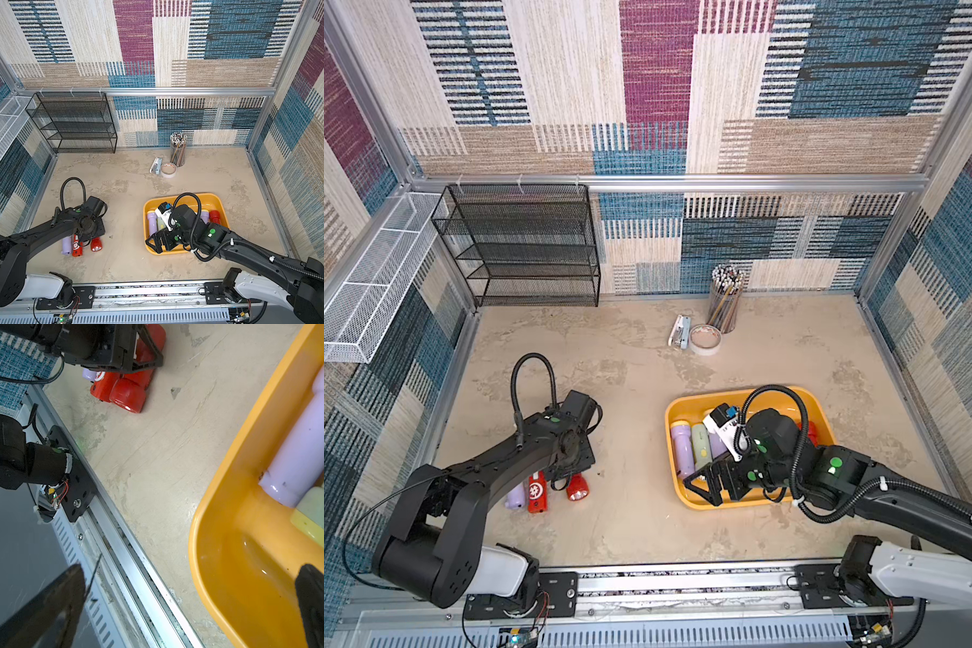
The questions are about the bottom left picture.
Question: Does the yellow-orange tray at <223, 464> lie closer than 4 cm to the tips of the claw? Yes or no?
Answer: No.

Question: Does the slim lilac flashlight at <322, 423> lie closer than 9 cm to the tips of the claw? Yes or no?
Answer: No.

